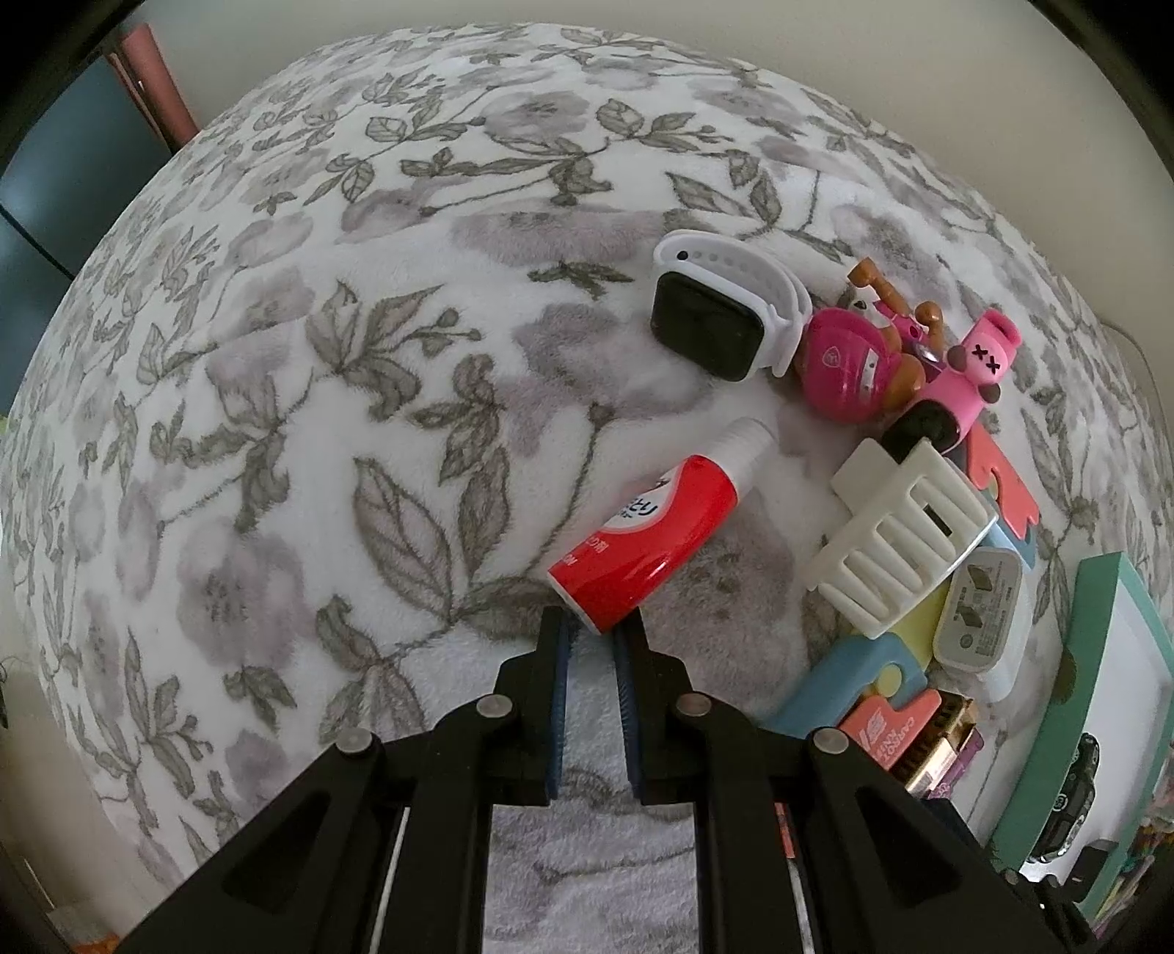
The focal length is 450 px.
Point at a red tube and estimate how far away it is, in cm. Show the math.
Location: (605, 577)
Opposite edges: (646, 492), (695, 550)
Apparent span = sqrt((695 - 646)^2 + (550 - 492)^2) = 76 px
Actual span: about 1.9 cm
Distance from the camera = focal length * actual span / apparent span = 450 * 1.9 / 76 = 11.2 cm
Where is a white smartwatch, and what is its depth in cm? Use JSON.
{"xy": [731, 310], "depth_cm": 11.7}
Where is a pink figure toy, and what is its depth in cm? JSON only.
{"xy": [952, 402], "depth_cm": 9.1}
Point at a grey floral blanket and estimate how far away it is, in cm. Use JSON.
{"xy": [356, 369], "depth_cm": 14.5}
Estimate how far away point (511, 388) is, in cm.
14.2
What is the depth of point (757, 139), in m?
0.18
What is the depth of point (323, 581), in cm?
12.9
